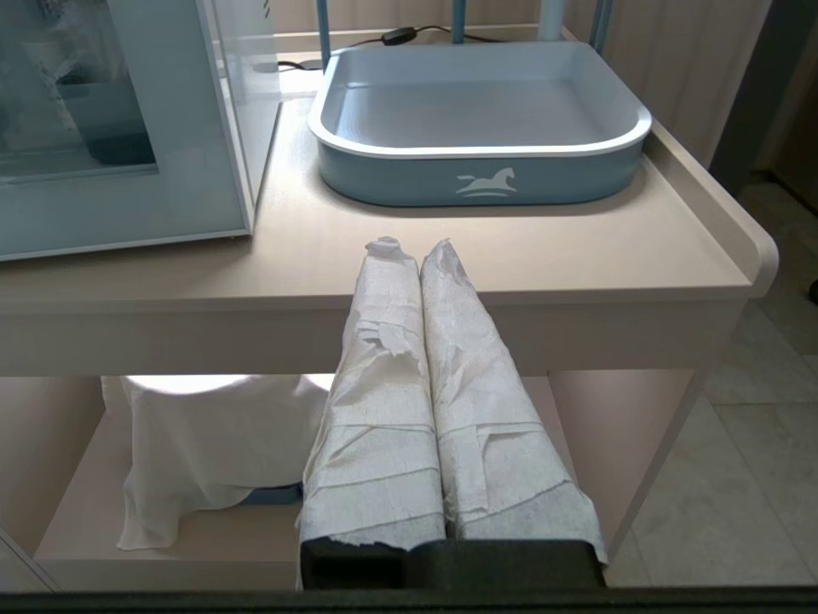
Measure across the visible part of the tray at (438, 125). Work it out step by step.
Physical span ≈ 33.4 cm
Opposite edges: (311, 129), (651, 119)
Span in the image = √((651 - 311)² + (129 - 119)²) = 340 px
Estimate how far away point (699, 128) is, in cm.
106.4
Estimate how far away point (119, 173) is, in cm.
45.4
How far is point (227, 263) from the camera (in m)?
0.49
